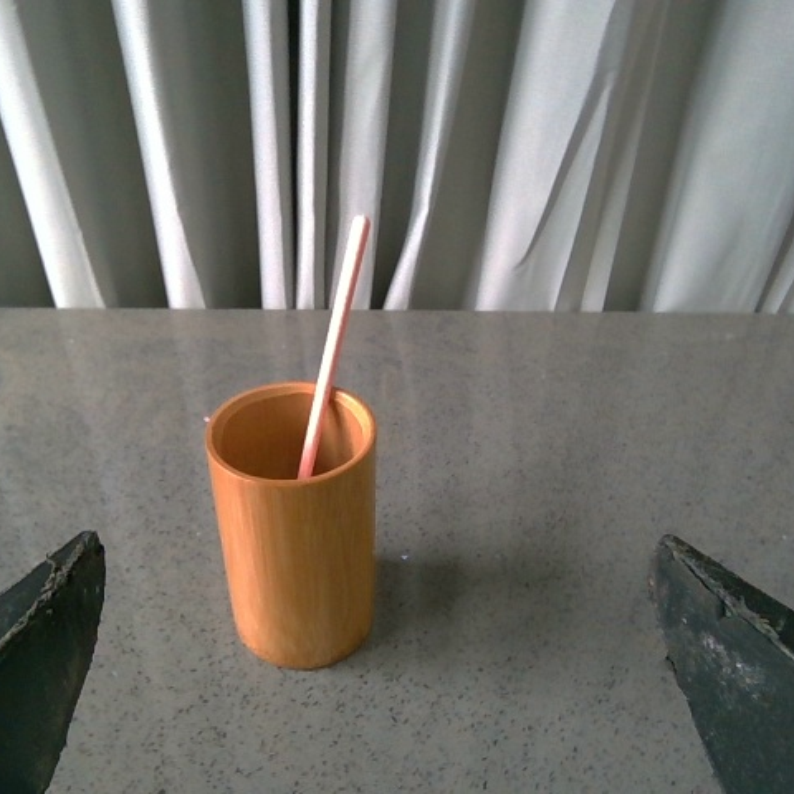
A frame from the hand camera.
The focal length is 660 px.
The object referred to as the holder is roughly 0.149 metres long.
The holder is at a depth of 0.289 metres.
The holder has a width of 0.073 metres.
